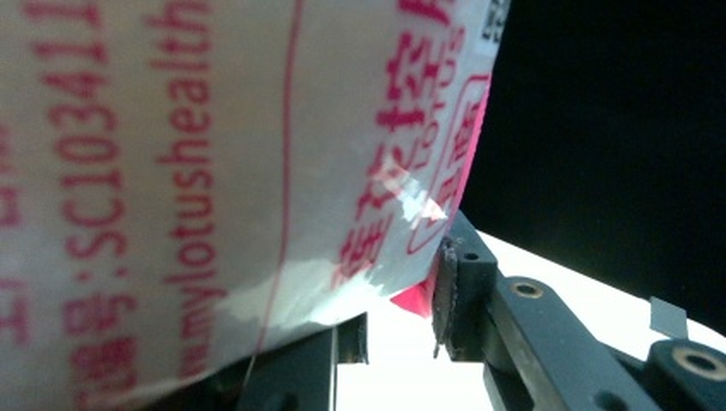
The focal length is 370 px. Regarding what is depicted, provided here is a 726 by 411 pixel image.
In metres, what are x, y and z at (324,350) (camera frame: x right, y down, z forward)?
(-0.006, 0.023, 0.059)

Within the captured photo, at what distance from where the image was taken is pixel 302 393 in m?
0.051

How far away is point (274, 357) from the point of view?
57 mm

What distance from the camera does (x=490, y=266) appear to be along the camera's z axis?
7.7 cm

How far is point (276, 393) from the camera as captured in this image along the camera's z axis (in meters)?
0.051

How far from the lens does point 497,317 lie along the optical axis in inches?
2.91

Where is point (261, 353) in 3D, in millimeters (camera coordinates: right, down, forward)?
(-16, 23, 58)

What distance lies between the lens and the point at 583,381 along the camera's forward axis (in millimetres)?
51

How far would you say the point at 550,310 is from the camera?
6.8 centimetres

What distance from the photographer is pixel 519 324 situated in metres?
0.065
